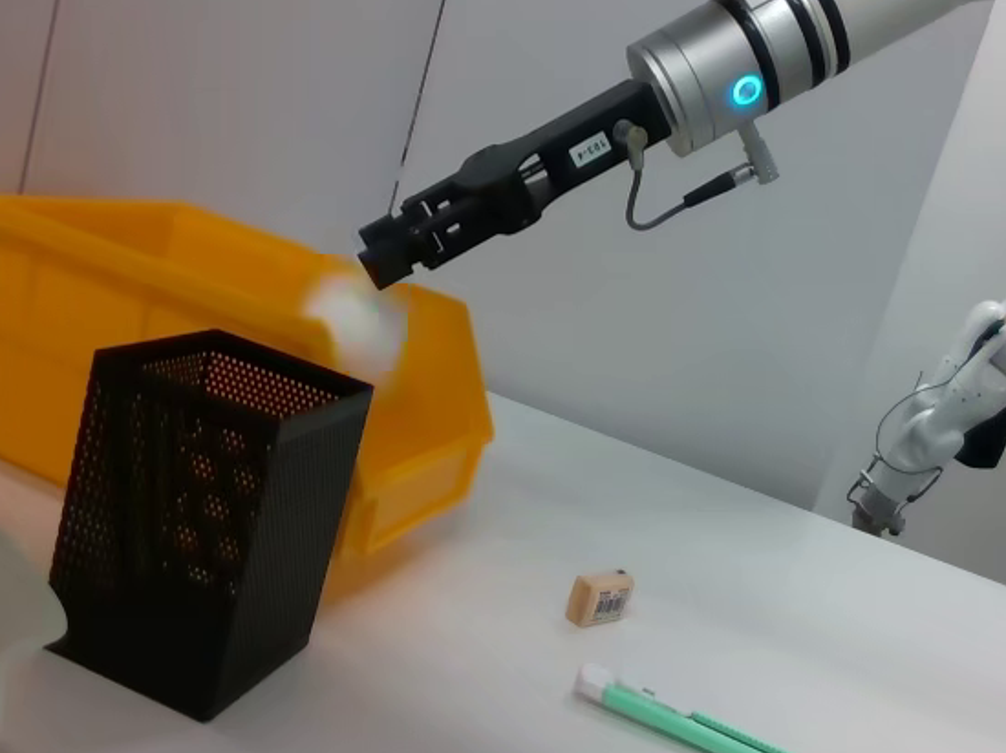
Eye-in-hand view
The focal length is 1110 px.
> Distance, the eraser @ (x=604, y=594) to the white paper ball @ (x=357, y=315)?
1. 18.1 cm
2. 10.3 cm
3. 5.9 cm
1. 18.1 cm
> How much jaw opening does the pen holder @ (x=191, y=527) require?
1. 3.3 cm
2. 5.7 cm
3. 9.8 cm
3. 9.8 cm
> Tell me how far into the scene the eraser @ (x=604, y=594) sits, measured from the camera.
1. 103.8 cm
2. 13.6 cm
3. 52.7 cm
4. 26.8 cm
3. 52.7 cm
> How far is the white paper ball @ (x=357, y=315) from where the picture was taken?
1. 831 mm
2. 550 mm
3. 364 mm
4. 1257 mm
2. 550 mm
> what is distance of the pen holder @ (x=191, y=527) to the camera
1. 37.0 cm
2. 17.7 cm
1. 37.0 cm
